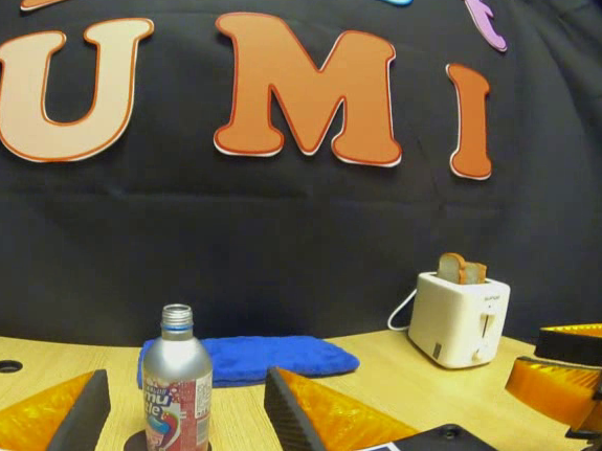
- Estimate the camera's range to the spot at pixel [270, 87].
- 542 mm
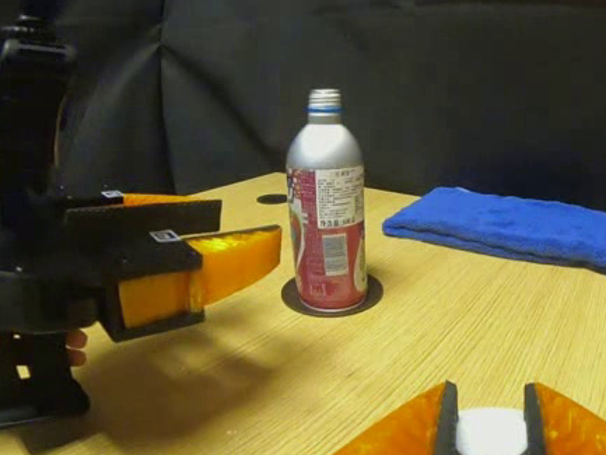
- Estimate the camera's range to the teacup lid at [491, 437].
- 110 mm
